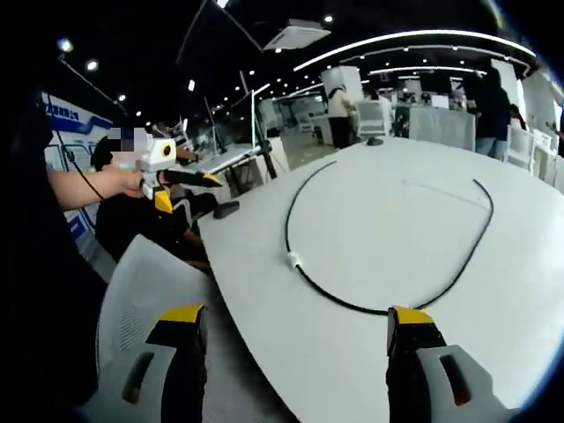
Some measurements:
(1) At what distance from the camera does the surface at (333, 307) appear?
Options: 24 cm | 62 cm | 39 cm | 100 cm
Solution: 24 cm
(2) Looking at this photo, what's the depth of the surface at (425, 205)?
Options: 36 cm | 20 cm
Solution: 36 cm
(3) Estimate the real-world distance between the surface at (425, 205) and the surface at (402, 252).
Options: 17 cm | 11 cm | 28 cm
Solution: 17 cm
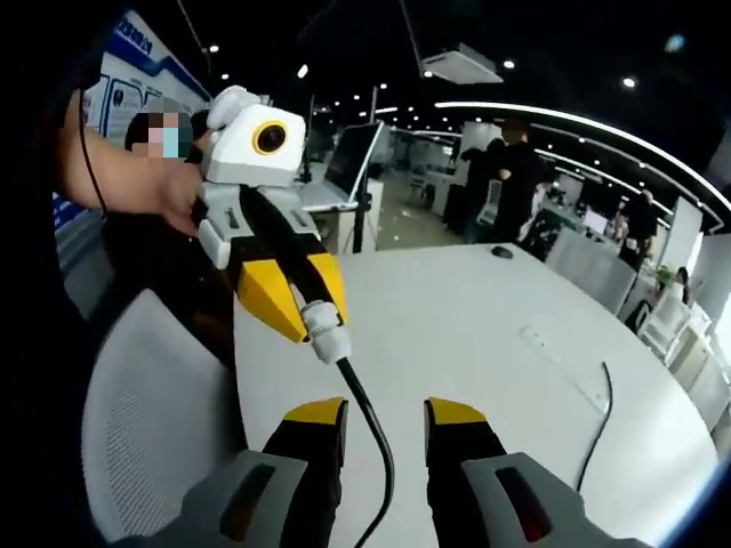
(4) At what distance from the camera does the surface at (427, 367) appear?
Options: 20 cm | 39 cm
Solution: 39 cm
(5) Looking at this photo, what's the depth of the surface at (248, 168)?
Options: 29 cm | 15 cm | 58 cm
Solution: 15 cm
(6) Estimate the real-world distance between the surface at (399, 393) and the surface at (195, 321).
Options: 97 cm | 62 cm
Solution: 62 cm
